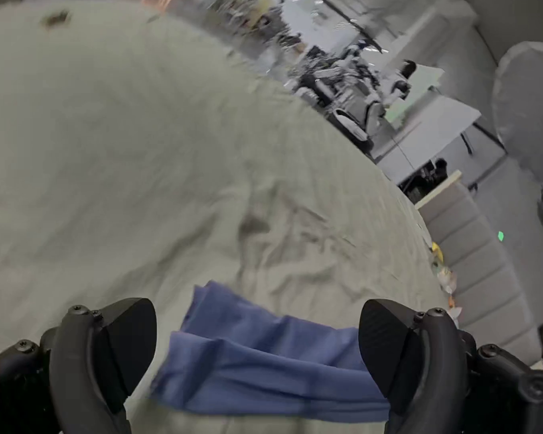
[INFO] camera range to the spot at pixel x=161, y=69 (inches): 13
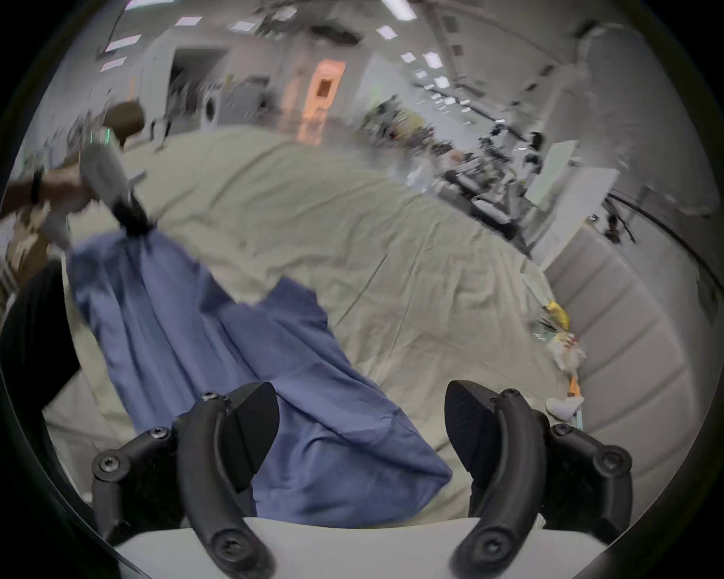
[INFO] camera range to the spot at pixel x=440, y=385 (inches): 10
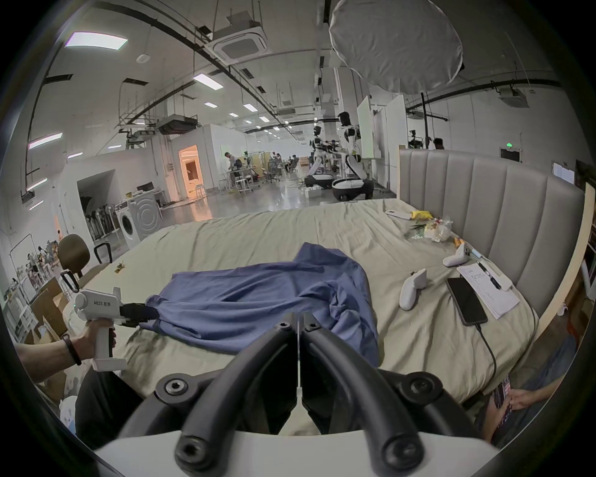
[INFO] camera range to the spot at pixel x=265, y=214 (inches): 45
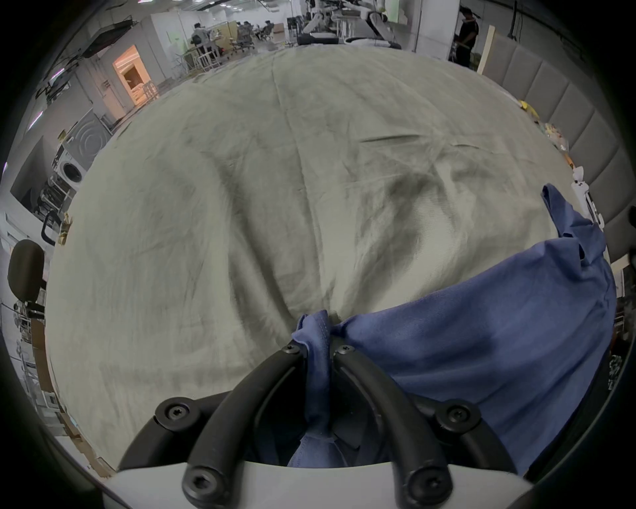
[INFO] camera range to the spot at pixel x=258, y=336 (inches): 4
